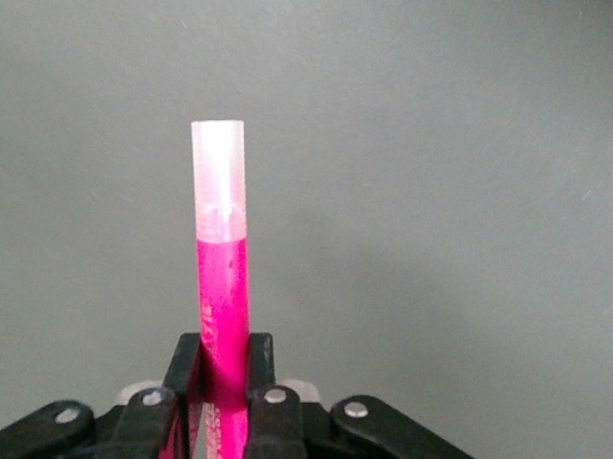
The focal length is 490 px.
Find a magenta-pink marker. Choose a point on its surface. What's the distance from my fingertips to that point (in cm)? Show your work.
Where the fingertips would meet: pixel (227, 383), depth ≈ 16.4 cm
Magenta-pink marker: pixel (219, 272), depth ≈ 14.2 cm
Ahead = object depth - fingertip depth = 14.2 - 16.4 = -2.2 cm
Right of the fingertips ≈ -0.1 cm
Down from the fingertips ≈ -4.1 cm
Straight-line distance = sqrt(ahead^2 + right^2 + down^2) = sqrt((-2.2)^2 + (-0.1)^2 + (-4.1)^2) = 4.7 cm
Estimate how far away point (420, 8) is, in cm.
35.2
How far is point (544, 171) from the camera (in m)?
0.36
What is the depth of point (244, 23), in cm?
37.5
